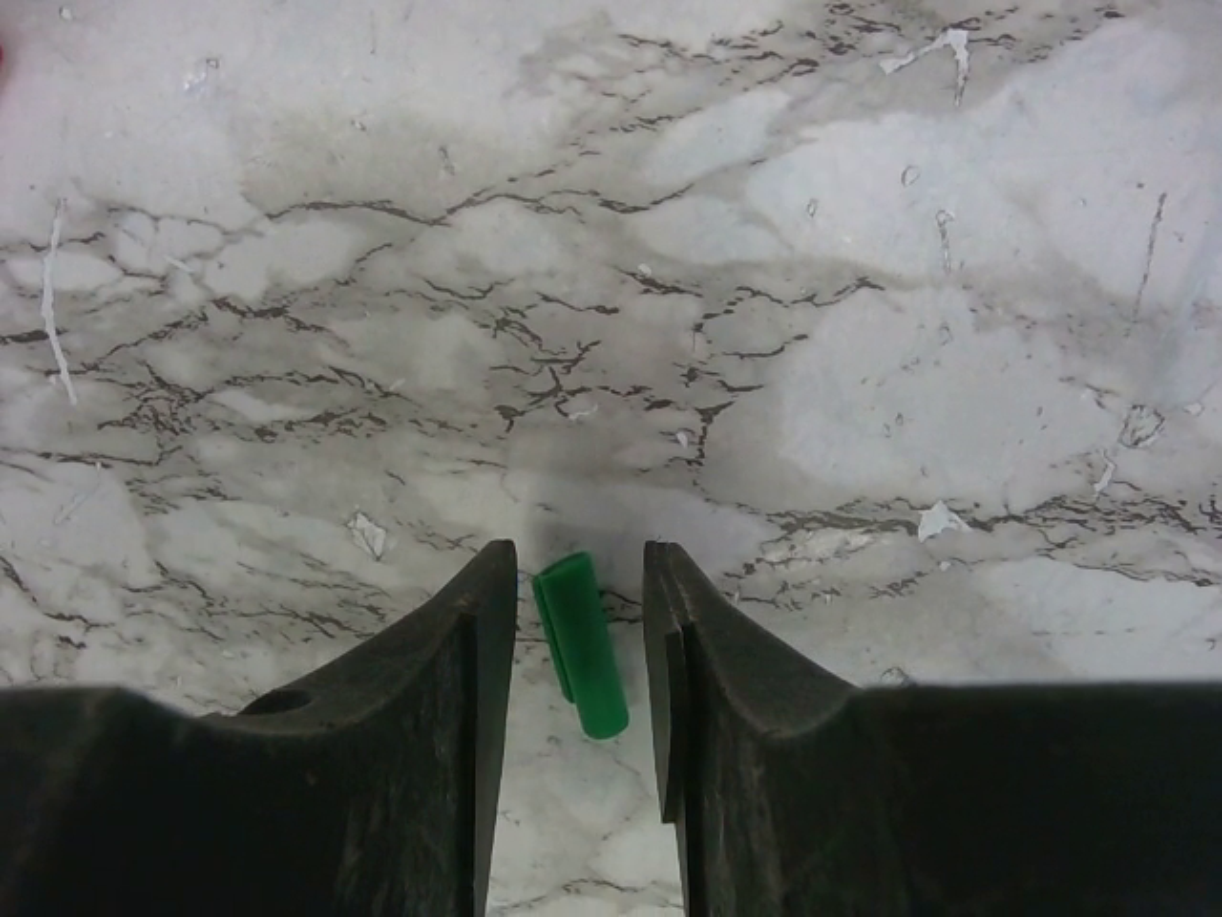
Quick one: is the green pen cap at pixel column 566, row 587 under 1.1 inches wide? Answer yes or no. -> Yes.
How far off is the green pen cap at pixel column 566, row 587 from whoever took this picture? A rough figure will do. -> 6 inches.
